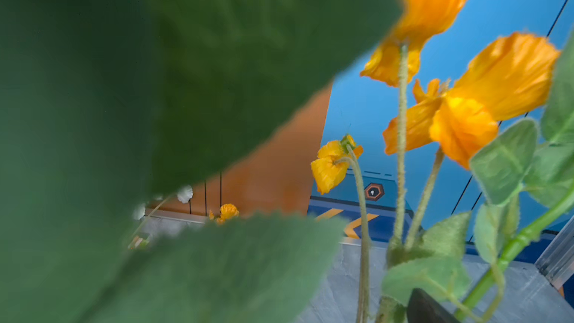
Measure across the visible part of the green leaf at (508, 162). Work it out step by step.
Real size: about 2.8 cm
Opposite edges: (479, 185), (536, 142)
Size in the image = sqrt((536 - 479)^2 + (185 - 142)^2) = 71 px
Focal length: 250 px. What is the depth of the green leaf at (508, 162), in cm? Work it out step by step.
Depth = focal length * real size / size in the image = 250 * 2.8 / 71 = 9.9 cm
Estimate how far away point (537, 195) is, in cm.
11.8
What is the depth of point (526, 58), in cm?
9.9
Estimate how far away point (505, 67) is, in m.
0.10
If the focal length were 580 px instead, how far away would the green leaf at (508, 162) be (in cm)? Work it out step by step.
Depth = focal length * real size / size in the image = 580 * 2.8 / 71 = 22.9 cm
